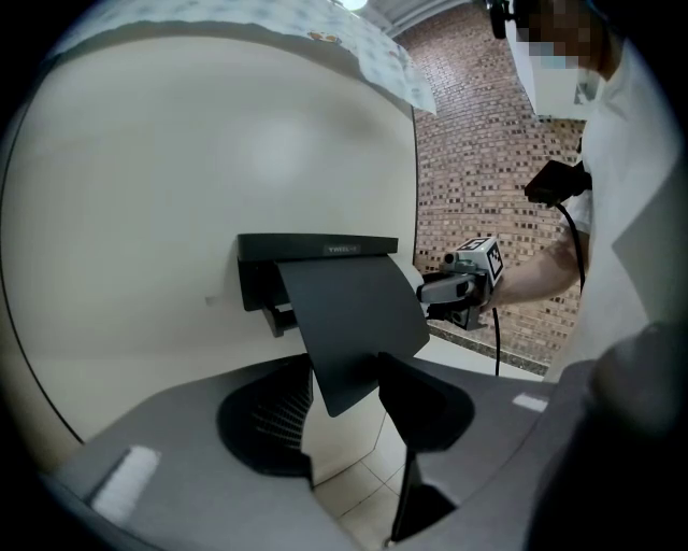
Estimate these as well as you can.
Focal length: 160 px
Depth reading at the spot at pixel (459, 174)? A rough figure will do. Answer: About 1.4 meters.
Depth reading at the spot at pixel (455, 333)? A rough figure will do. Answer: About 1.6 meters.
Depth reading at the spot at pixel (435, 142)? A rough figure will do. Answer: About 1.5 meters.
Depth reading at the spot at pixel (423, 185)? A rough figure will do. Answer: About 1.8 meters.
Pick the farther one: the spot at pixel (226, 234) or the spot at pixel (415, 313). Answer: The spot at pixel (226, 234).
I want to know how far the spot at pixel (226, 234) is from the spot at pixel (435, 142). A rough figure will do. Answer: About 2.5 meters.
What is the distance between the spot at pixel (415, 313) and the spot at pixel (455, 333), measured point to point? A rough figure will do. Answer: About 2.0 meters.
